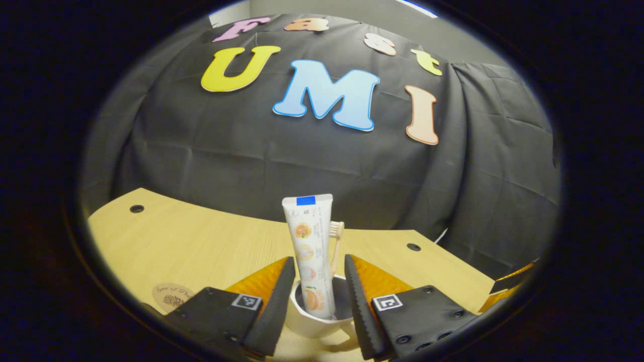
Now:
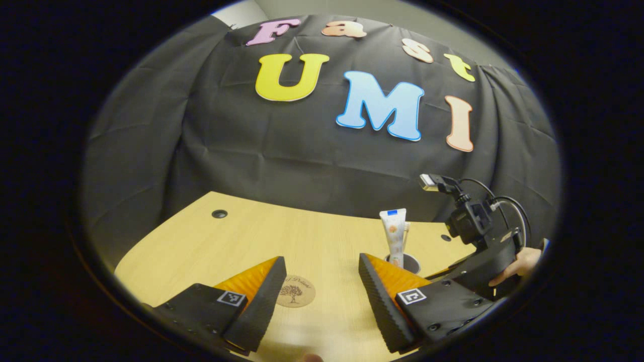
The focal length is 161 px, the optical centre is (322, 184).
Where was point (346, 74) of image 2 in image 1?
[293, 63]
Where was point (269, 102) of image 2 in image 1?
[210, 93]
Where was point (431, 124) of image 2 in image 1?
[387, 113]
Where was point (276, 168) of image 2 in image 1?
[204, 163]
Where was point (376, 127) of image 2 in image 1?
[319, 115]
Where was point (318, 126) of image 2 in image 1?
[254, 116]
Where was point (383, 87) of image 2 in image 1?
[332, 74]
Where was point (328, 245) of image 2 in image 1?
[239, 255]
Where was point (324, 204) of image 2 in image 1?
[255, 207]
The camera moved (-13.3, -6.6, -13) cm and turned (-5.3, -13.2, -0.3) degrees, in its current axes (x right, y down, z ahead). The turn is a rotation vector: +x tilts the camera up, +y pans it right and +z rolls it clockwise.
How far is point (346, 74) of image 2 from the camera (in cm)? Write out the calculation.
Match in image 1: (293, 63)
Lens distortion: too large to triangulate
Estimated depth ≈ 61.2 cm
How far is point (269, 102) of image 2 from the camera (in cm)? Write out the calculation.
Match in image 1: (210, 93)
Lens distortion: too large to triangulate
Estimated depth ≈ 66.0 cm
